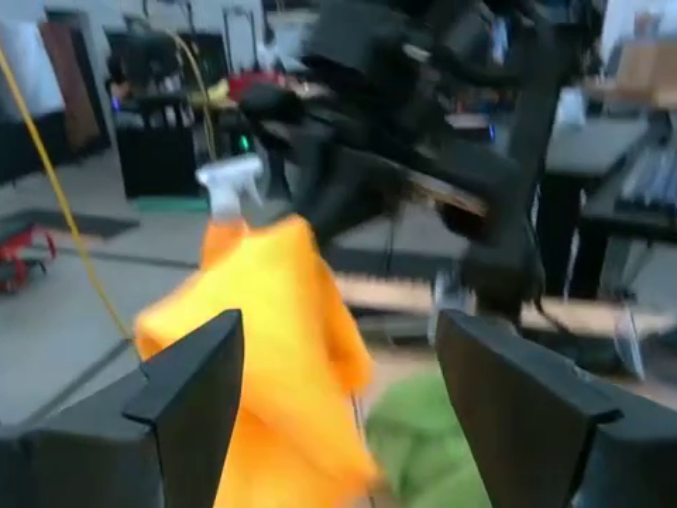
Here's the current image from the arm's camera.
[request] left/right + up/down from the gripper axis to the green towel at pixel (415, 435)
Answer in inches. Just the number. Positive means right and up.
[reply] 3.3, -8.2
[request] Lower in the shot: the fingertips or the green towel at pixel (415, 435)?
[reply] the green towel at pixel (415, 435)
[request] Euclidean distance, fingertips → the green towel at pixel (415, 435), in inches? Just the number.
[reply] 12.0
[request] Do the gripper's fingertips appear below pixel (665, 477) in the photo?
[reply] no
